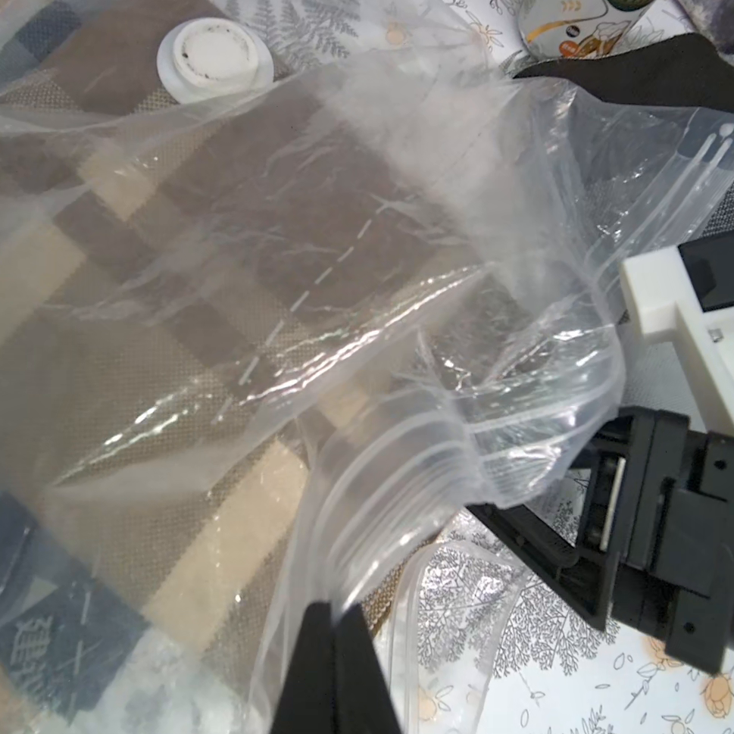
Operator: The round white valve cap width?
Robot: 6.4 centimetres
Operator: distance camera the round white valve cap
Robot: 28.4 centimetres
